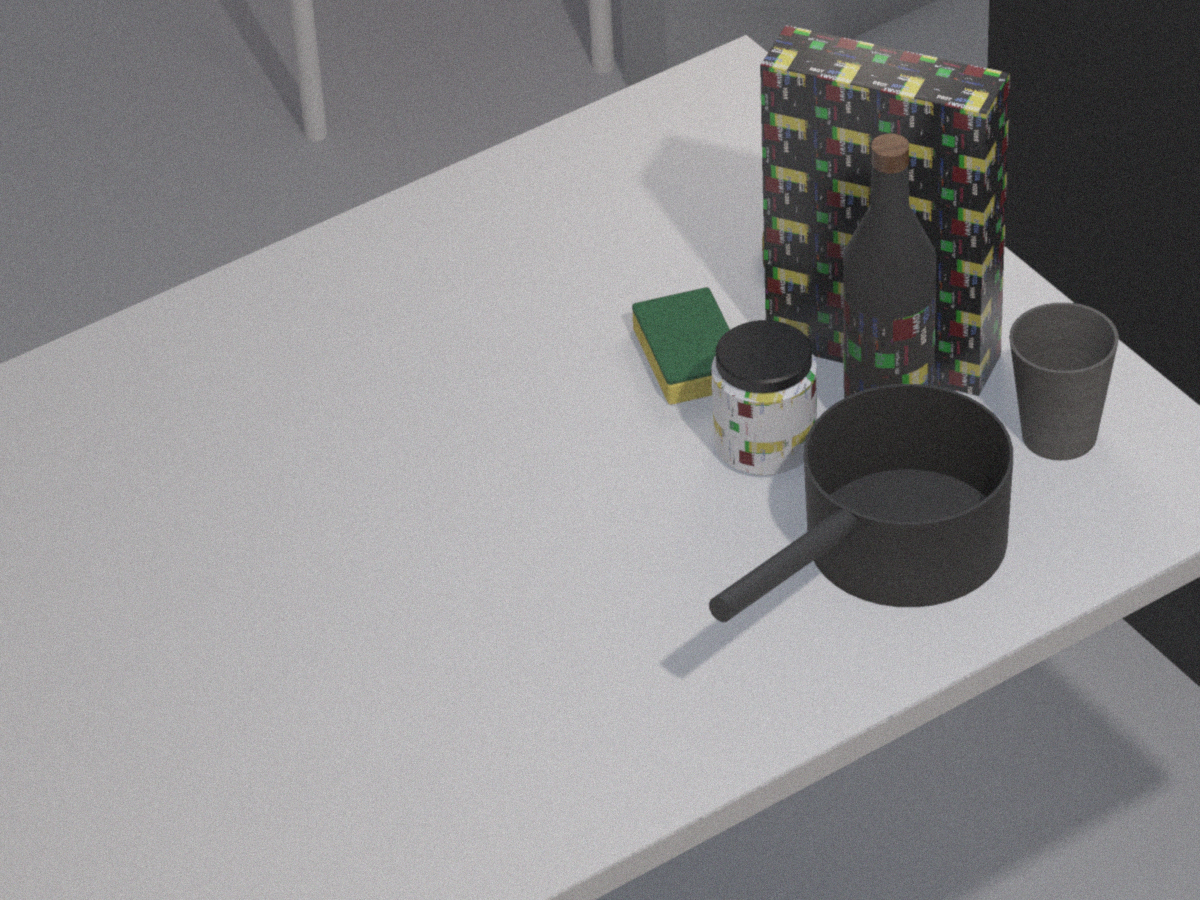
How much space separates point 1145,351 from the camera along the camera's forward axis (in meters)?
4.05

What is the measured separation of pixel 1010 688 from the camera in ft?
13.92

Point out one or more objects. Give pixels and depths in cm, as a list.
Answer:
- sponge (680, 341): 345.8 cm
- box (833, 179): 333.9 cm

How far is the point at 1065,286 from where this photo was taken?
162.53 inches

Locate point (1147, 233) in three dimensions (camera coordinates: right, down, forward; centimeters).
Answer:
(54.1, -21.4, 395.2)

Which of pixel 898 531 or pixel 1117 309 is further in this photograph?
pixel 1117 309

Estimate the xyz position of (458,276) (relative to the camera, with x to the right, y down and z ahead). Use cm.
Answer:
(-12.7, -15.5, 358.3)

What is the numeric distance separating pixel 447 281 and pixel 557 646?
0.48 m

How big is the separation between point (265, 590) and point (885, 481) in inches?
20.68

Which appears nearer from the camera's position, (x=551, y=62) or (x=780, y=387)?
(x=780, y=387)

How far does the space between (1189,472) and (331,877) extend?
32.19 inches

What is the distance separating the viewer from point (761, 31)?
500.3 centimetres

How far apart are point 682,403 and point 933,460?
23.3 centimetres

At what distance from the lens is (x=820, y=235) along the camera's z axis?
338.5 cm

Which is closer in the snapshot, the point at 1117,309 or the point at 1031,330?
the point at 1031,330

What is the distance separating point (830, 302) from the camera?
3.43 m

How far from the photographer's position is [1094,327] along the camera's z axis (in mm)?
3347

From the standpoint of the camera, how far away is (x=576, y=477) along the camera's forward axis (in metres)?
3.38
